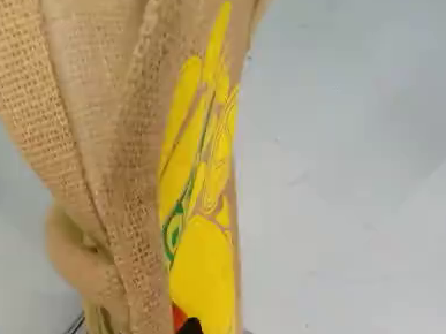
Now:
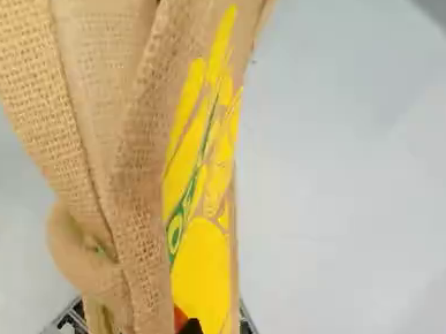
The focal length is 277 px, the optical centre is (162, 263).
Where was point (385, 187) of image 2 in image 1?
[434, 226]
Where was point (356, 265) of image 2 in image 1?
[391, 313]
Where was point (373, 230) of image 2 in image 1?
[415, 275]
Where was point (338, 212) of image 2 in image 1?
[377, 251]
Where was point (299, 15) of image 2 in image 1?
[355, 13]
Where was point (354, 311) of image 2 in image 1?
out of view
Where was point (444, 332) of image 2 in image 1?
out of view
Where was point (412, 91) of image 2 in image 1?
out of view
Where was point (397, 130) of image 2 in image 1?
out of view
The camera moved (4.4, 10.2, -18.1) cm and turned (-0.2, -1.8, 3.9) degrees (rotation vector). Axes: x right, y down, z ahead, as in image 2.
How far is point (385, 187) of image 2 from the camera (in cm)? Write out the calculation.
In image 1: (434, 226)
Lens distortion: too large to triangulate
Depth by eye ≈ 97.3 cm
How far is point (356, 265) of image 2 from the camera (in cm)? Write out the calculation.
In image 1: (391, 313)
Lens distortion: small
Corrected for the turn = (391, 313) rotated by (0.2, 1.8, -3.9) degrees = (409, 297)
Parallax in x = 409 − 356 = 53 px
Pixels from centre = 409 − 162 = 247 px
Depth = (focal length × move right − pixels from centre × move ahead) ÷ parallax = (277 × 4.4 − 247 × (-18.1)) ÷ 53 = (1218.8 − (-4470.7)) ÷ 53 = 5689.5 ÷ 53 = 107.3 cm
